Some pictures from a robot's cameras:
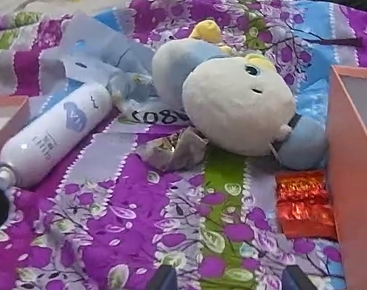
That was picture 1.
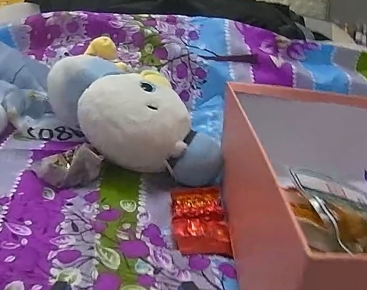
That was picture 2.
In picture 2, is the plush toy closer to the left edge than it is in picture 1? yes
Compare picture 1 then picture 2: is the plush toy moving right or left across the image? left
